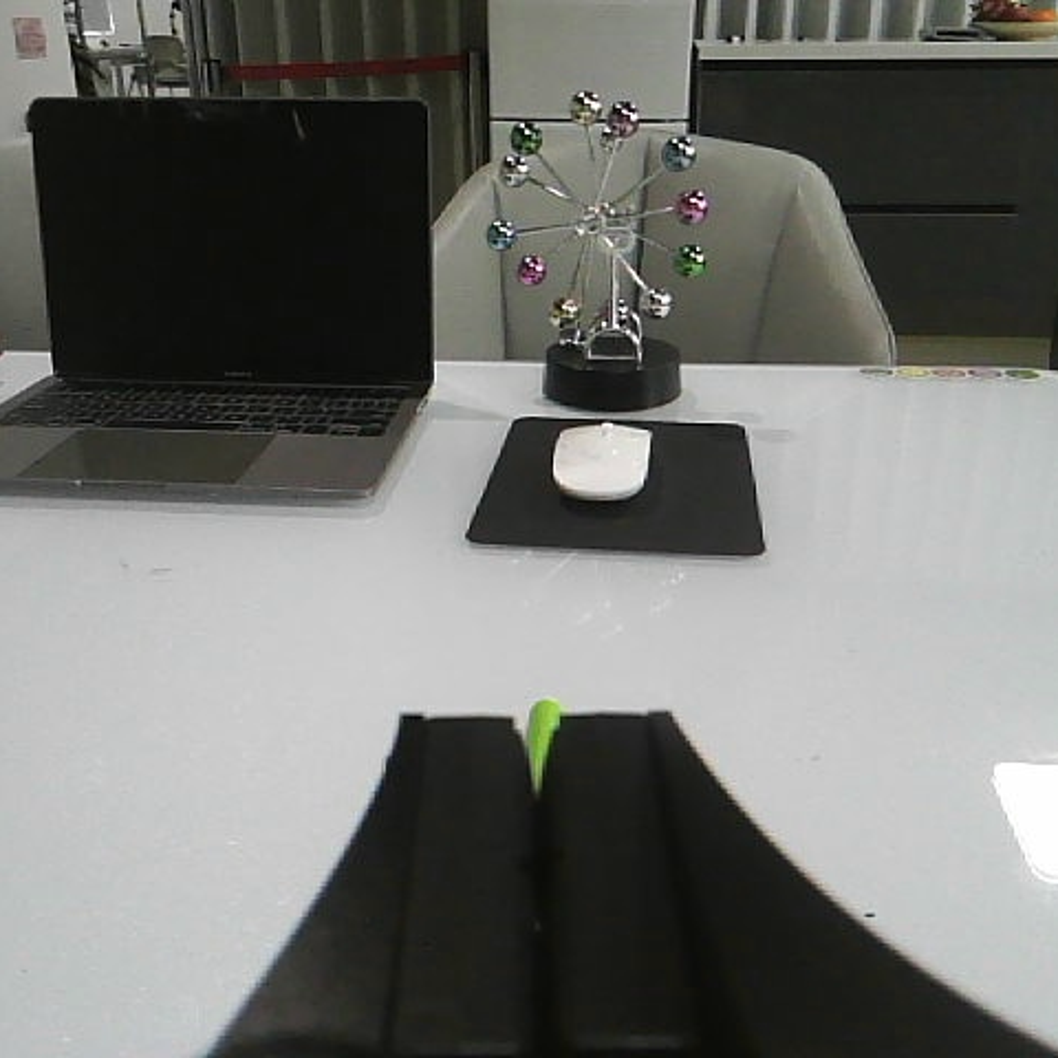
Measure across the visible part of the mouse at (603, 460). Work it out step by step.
Physical span ≈ 5.7 cm
Opposite edges: (554, 460), (649, 460)
Apparent span = 649 - 554 = 95 px
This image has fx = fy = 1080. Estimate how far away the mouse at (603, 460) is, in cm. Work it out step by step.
Depth = focal length * physical span / apparent span = 1080 * 5.7 / 95 = 64.8 cm
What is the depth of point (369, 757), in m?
0.428
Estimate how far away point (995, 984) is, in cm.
32.7
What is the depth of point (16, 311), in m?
1.087
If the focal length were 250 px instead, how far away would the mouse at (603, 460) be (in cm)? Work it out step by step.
Depth = focal length * physical span / apparent span = 250 * 5.7 / 95 = 15.0 cm
